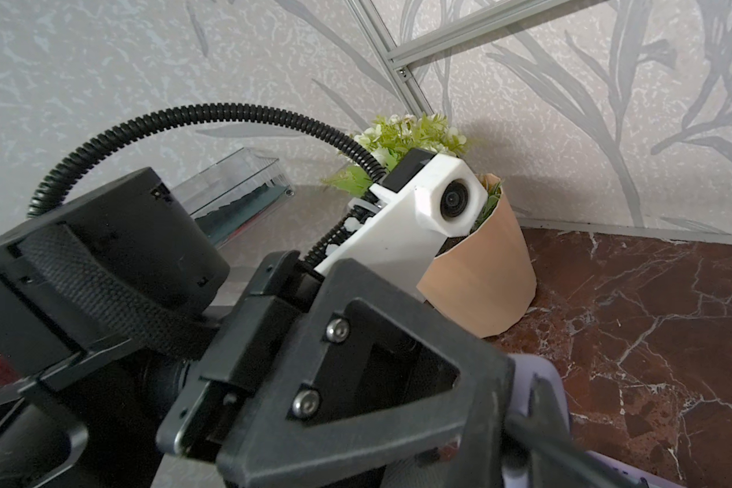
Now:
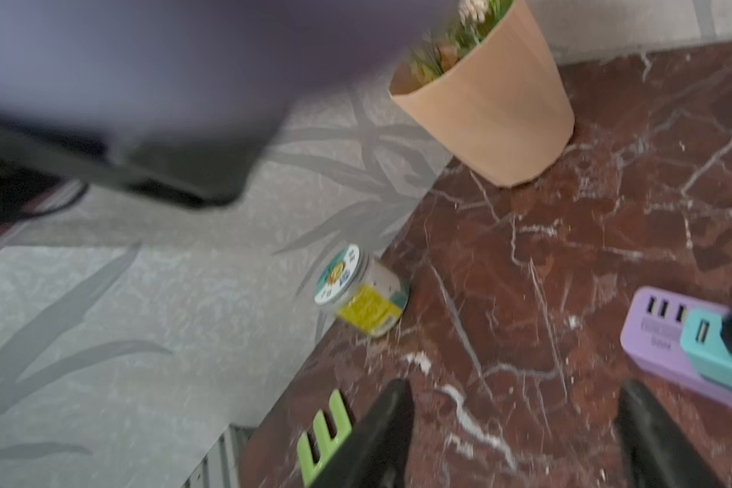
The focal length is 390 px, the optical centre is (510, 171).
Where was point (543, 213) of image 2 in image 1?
hidden
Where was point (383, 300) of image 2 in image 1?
hidden
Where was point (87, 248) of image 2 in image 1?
hidden
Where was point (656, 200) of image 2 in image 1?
[598, 369]
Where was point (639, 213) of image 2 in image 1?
[585, 378]
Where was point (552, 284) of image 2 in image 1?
hidden
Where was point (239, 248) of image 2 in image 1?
hidden
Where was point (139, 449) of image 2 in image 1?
out of view
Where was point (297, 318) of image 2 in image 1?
hidden
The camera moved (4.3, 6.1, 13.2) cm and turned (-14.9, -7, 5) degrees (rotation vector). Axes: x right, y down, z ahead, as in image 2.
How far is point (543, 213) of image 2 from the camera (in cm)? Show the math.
In image 1: hidden, so can't triangulate
Depth: about 46.7 cm
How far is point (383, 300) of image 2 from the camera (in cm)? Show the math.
In image 1: hidden, so can't triangulate
Depth: about 48.1 cm
